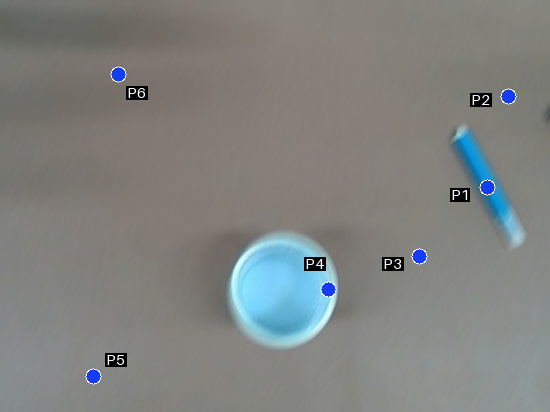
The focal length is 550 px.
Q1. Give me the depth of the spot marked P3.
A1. ~22.8 inches

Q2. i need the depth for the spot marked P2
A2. ~24.3 inches

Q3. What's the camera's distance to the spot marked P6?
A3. ~23.7 inches

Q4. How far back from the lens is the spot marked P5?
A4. ~21.3 inches

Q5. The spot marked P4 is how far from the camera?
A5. ~19.0 inches

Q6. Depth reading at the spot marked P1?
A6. ~23.2 inches

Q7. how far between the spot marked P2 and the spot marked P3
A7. ~8.4 inches

